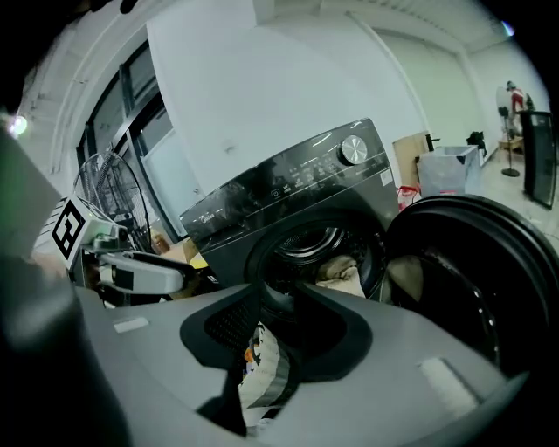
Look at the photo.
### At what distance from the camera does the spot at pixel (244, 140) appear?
92.4 centimetres.

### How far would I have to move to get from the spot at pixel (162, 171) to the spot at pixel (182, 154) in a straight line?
40.3 centimetres.

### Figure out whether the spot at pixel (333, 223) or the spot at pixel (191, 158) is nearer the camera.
The spot at pixel (333, 223).

